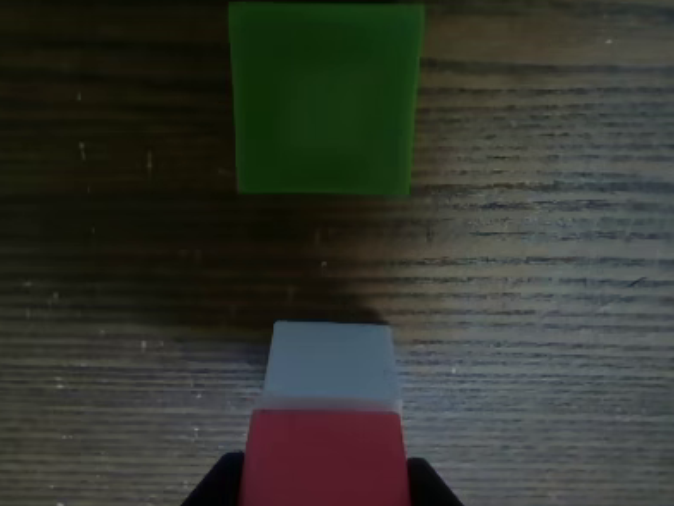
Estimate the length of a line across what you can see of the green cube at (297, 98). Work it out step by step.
Actual size ≈ 2.6 cm
Endpoints: (234, 98), (415, 98)
Apparent size = 415 − 234 = 181 px
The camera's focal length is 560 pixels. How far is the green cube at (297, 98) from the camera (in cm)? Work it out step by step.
Distance from the camera = focal length × actual size ÷ apparent size = 560 × 2.6 ÷ 181 = 8.0 cm
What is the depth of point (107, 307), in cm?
12.3
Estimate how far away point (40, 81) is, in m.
0.102
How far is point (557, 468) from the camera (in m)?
0.143
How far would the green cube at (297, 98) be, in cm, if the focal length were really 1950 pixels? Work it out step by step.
Distance from the camera = focal length × actual size ÷ apparent size = 1950 × 2.6 ÷ 181 = 28.0 cm
